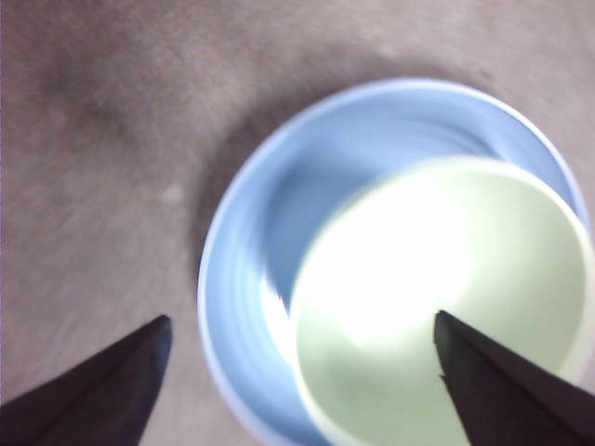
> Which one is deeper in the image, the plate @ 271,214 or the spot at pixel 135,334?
plate @ 271,214
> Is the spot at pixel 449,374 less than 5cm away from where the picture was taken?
no
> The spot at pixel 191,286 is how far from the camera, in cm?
21.5
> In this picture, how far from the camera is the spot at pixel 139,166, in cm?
20.0
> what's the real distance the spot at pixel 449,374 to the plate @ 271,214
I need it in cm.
11.8
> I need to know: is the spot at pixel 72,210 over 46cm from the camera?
no
